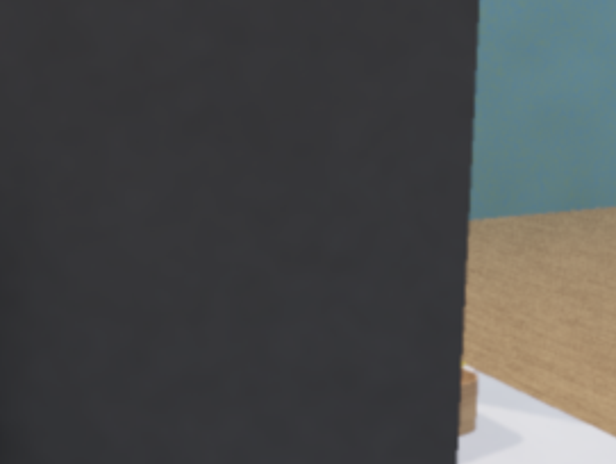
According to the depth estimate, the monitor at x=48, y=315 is 39.2 cm from the camera.
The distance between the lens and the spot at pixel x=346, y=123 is 35.4 cm.
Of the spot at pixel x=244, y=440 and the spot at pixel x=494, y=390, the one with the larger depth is the spot at pixel x=494, y=390.
